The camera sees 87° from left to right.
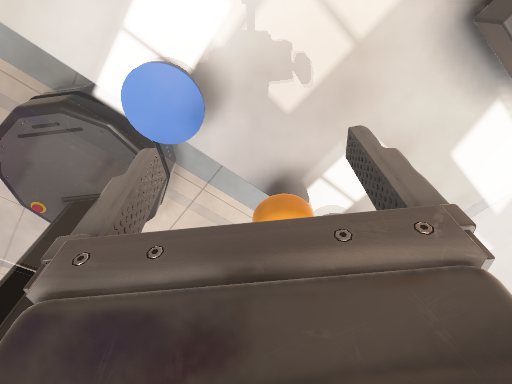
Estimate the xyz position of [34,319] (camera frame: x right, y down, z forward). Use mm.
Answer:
(-49, 28, 60)

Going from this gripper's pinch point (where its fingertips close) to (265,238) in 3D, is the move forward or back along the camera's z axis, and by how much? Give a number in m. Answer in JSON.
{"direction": "back", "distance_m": 0.089}

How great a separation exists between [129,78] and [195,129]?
6.1cm

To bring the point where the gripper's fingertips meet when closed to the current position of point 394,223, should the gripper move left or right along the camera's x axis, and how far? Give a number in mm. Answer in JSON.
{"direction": "right", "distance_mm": 39}

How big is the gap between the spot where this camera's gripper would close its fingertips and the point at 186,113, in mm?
92

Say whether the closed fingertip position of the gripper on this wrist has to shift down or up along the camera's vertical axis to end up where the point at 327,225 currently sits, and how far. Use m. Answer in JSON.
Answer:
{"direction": "down", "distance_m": 0.033}

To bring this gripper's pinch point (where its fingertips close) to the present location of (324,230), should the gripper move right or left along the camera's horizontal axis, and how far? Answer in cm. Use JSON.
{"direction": "right", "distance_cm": 2.0}

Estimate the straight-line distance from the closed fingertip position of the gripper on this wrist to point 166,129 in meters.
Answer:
0.105

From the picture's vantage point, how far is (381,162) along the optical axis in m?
0.121

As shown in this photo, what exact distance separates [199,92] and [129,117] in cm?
6.3

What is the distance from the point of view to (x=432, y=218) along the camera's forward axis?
0.073m

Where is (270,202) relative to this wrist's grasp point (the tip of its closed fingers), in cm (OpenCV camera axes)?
(1.6, 3.4, 10.3)

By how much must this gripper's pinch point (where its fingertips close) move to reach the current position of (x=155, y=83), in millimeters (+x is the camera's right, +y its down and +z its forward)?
(-75, -60, 47)

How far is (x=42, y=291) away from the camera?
0.220 ft

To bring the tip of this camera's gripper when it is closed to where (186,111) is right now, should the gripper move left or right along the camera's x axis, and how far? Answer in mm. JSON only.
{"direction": "left", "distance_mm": 55}

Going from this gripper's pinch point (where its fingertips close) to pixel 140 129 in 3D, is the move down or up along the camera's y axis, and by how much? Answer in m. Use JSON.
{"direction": "up", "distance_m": 0.029}

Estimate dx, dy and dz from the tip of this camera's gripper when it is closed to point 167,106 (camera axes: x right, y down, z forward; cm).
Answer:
(-7.0, -4.5, 5.7)

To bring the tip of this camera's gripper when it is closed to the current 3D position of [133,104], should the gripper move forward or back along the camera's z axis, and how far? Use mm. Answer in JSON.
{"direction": "forward", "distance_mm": 56}

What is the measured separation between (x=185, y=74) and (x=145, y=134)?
6.4 centimetres

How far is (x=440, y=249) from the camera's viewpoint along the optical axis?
0.212 feet
